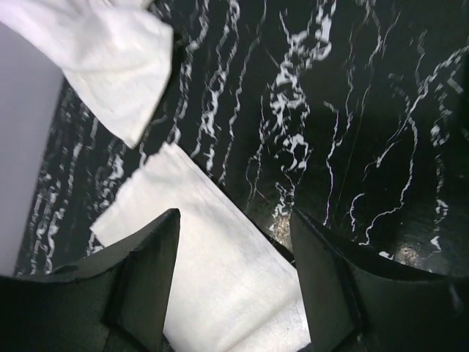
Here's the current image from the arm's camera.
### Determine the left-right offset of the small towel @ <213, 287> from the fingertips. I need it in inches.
left: 1.1 in

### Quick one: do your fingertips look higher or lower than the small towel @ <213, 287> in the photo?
higher

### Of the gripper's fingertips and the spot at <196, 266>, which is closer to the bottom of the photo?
the spot at <196, 266>

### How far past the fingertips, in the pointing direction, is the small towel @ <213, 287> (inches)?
1.7 in

